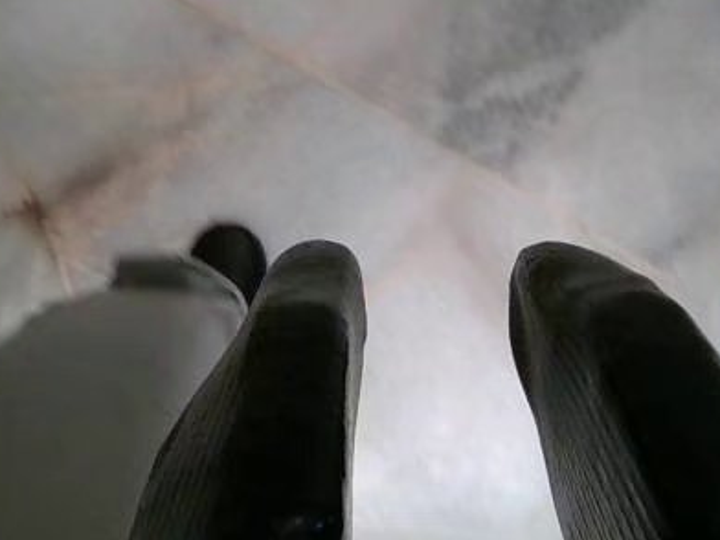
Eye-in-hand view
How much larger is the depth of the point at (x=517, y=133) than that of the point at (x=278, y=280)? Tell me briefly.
Roughly 22.2 in.
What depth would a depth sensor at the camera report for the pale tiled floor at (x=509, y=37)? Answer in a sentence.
Its depth is about 25.1 in.
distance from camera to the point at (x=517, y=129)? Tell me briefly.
Approximately 25.4 in.
